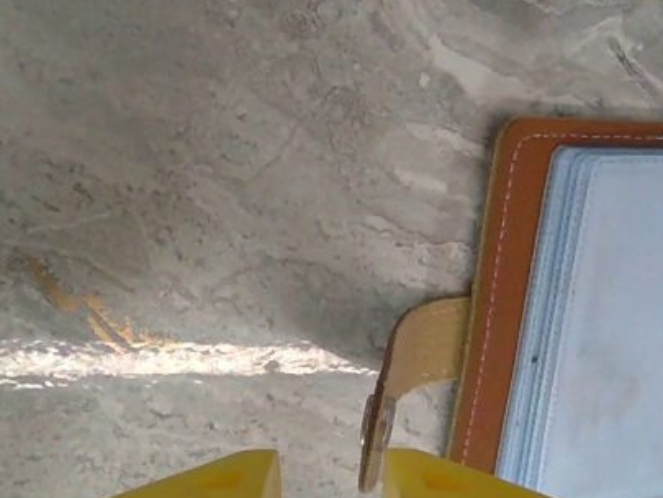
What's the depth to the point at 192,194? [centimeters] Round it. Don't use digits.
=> Twelve centimetres
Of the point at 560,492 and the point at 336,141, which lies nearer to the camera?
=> The point at 336,141
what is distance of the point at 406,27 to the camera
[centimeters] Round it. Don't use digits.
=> Twelve centimetres
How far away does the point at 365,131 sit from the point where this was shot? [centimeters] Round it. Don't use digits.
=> Thirteen centimetres
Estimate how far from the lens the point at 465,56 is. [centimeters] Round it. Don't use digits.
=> Thirteen centimetres
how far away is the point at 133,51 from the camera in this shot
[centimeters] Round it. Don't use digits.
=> Eleven centimetres
